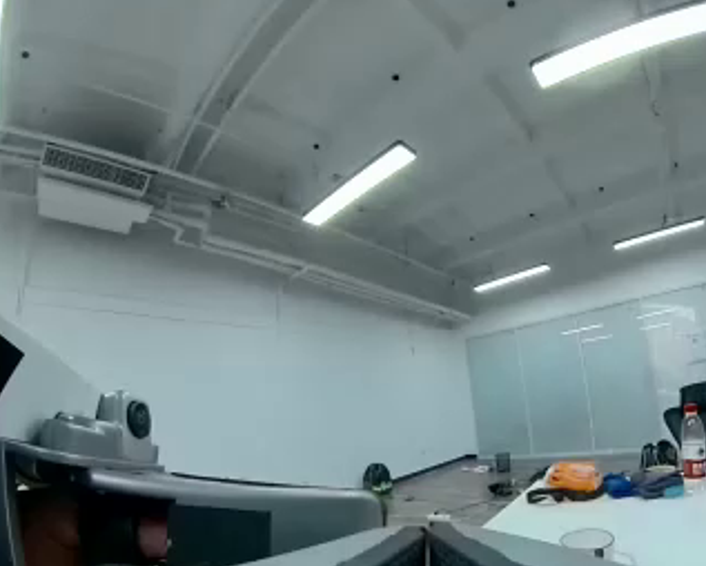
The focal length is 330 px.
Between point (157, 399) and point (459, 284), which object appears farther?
point (459, 284)

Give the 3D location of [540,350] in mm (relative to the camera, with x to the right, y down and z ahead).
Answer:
(3099, 1051, 4963)

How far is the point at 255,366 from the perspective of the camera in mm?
3722

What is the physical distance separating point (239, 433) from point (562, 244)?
5.609 meters

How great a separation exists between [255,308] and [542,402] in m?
4.544

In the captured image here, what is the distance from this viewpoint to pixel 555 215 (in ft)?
14.887

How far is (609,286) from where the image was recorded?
4433 mm

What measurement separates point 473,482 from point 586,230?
169.80 inches

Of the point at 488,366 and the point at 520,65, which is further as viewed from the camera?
the point at 488,366

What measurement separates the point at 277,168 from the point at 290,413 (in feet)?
9.050

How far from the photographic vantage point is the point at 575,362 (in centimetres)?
447.1

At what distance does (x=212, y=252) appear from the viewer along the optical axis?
3912 millimetres

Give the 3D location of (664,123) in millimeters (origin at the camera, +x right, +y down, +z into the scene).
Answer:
(3199, -1975, 2674)

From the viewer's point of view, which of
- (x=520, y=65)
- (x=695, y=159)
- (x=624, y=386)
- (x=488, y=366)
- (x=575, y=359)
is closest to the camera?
(x=520, y=65)

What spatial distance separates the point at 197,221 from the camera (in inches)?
130.91

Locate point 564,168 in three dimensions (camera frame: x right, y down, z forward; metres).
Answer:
(2.522, -1.552, 3.693)

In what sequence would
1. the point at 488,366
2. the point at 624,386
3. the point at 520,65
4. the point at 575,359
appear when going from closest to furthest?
1. the point at 520,65
2. the point at 624,386
3. the point at 575,359
4. the point at 488,366

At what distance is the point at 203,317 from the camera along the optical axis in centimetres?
357.7

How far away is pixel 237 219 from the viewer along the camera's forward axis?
12.442 ft

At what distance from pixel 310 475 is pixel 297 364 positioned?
134.4 centimetres

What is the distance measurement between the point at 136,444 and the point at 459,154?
159.87 inches

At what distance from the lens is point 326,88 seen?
292.5cm

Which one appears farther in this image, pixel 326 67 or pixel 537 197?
pixel 537 197
